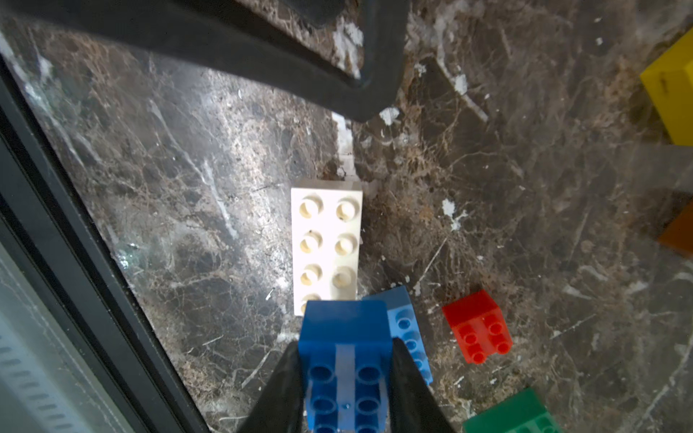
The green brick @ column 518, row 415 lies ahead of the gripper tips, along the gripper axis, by forty-two millimetres.
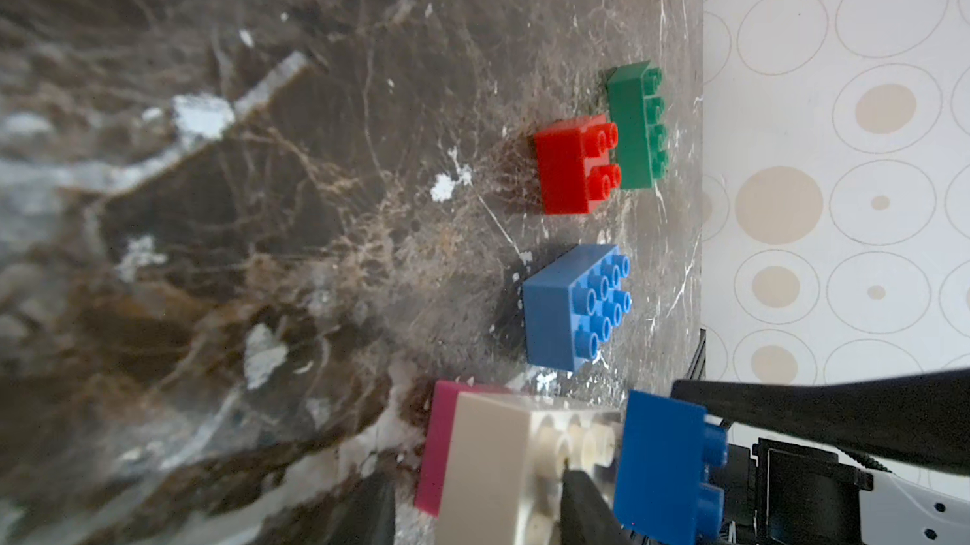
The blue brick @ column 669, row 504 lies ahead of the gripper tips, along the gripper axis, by seven millimetres.
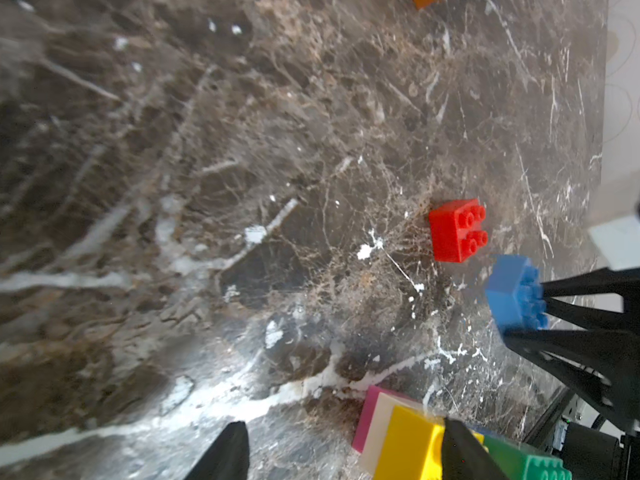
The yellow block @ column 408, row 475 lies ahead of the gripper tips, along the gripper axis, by ten millimetres.
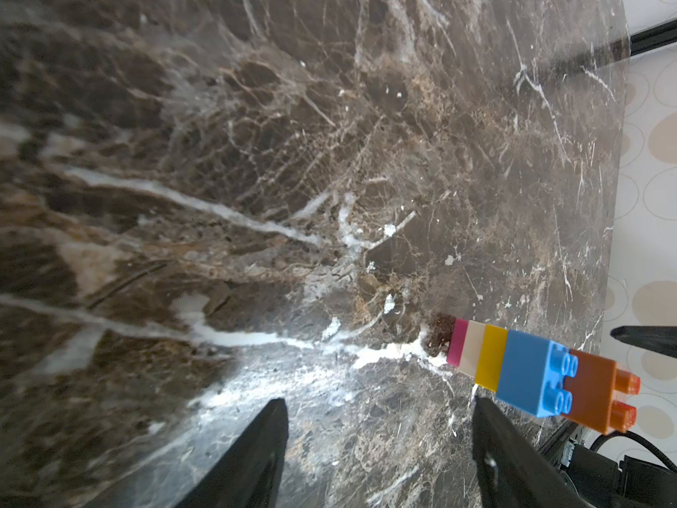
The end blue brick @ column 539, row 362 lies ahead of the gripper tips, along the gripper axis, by thirty-one millimetres.
